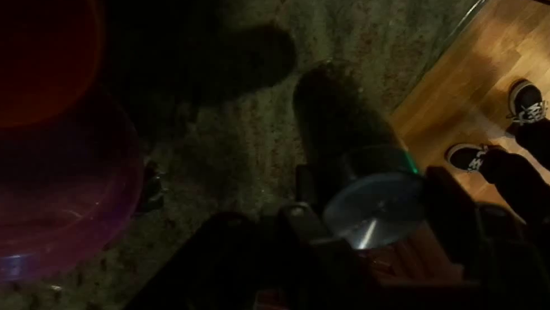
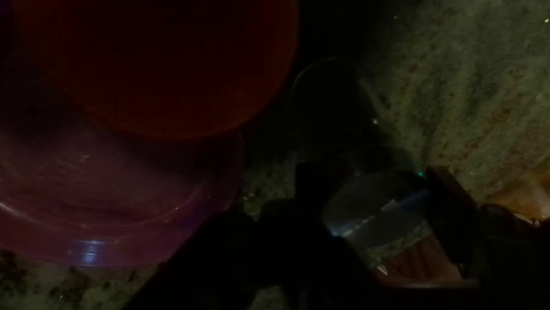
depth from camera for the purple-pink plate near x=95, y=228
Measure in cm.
Looks like 29 cm.
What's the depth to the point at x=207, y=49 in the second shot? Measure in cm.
14 cm, roughly.
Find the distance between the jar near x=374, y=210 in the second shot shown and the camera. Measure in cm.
15 cm.
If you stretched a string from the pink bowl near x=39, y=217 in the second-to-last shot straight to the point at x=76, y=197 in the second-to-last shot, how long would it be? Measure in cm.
Approximately 3 cm.
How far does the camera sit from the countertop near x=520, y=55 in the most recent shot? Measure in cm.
About 23 cm from the camera.
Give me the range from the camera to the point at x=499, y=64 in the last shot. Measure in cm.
Maybe 23 cm.
